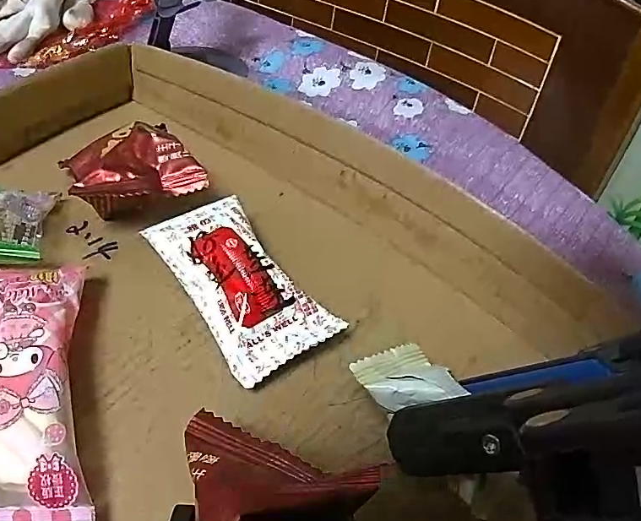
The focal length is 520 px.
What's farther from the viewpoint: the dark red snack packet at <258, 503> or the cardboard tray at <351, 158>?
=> The cardboard tray.
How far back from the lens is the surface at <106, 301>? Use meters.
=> 0.174m.
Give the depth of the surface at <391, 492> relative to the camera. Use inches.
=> 5.5in.
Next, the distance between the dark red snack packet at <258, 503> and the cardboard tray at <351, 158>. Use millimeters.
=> 161mm.
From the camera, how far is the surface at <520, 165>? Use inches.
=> 10.7in.
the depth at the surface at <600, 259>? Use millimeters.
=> 235mm.
